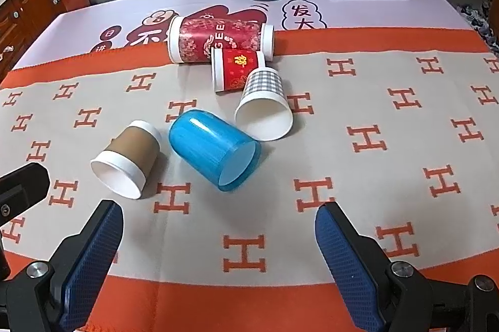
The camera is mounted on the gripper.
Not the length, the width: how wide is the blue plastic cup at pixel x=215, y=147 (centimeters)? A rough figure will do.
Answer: 7 centimeters
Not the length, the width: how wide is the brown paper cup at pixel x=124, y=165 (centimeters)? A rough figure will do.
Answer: 6 centimeters
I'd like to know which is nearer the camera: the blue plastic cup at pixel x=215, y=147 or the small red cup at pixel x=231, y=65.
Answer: the blue plastic cup
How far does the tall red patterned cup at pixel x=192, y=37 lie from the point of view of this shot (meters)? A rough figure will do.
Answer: 0.50 meters
